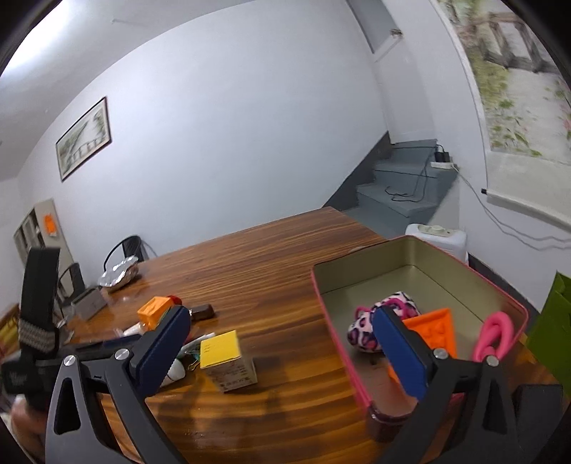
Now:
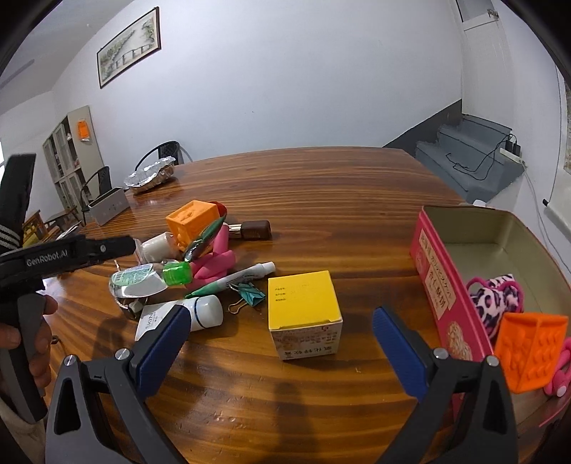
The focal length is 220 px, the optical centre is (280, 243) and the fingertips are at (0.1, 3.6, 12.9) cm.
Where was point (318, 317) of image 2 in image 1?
[226, 357]
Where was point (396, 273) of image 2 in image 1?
[305, 320]
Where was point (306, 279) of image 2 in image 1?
[222, 336]
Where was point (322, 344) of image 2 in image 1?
[240, 376]
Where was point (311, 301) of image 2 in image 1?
[223, 348]
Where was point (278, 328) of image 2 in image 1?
[205, 366]
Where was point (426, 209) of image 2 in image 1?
[314, 268]
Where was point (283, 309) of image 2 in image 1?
[208, 356]
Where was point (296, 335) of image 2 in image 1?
[218, 370]
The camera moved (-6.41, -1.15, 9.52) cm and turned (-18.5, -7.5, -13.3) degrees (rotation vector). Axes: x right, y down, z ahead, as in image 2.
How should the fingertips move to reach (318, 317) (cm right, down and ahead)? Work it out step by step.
Match in image 1: (226, 357)
Lens distortion: too large to triangulate
Depth by eye ≈ 12.5 cm
Right of the camera ≈ 2.2 cm
Down from the camera ≈ 4.4 cm
From the fingertips = (right, down, depth) − fingertips = (2.2, 4.4, 12.5) − (0.1, 3.6, 12.9) = (2.1, 0.8, -0.4) cm
If I closed now, would that point be between the fingertips? maybe
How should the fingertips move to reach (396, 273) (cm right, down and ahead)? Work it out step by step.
Match in image 1: (305, 320)
Lens distortion: too large to triangulate
Depth by eye ≈ 21.0 cm
Right of the camera ≈ 12.4 cm
Down from the camera ≈ 3.1 cm
From the fingertips = (right, down, depth) − fingertips = (12.4, 3.1, 21.0) − (0.1, 3.6, 12.9) = (12.3, -0.5, 8.1) cm
If I closed now, would that point be between the fingertips? no
